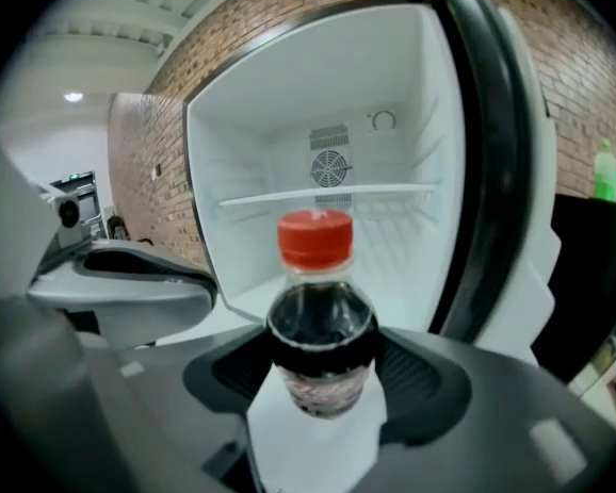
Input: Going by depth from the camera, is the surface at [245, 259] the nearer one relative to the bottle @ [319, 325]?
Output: no
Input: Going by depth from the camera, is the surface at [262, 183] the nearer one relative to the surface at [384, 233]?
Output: no
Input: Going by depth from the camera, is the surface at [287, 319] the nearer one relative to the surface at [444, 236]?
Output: yes
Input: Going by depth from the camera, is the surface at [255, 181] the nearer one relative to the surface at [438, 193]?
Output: no
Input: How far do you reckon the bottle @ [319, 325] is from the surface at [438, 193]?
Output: Roughly 17.3 cm in a straight line.
